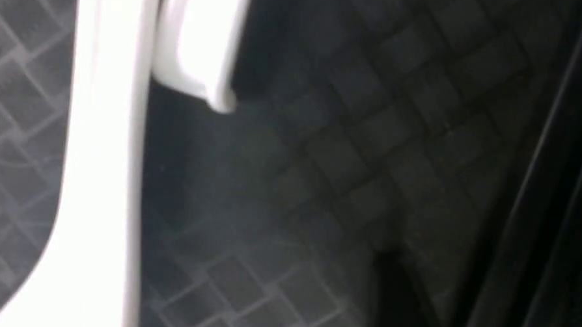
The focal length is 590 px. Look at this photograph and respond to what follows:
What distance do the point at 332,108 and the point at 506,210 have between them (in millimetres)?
37

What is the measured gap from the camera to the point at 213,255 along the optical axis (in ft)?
0.363

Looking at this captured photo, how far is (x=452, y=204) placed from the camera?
10.9cm

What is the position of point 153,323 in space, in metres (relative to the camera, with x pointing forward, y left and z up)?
(0.114, 0.027, -0.031)

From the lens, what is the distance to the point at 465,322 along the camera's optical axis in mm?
114

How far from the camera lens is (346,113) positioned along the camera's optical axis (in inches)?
4.10

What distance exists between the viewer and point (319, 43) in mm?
101

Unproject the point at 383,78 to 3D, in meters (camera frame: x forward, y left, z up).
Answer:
(0.103, -0.016, 0.015)

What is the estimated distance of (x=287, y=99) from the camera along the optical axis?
103 millimetres

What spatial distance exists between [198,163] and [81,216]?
22mm

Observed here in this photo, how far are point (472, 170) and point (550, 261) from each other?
23 mm

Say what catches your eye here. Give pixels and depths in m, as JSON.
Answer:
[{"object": "chopsticks", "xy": [547, 131], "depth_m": 0.108}]

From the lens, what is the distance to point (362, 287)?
0.373 feet

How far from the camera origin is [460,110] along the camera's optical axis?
0.347 ft

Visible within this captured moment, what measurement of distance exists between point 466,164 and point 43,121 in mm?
75
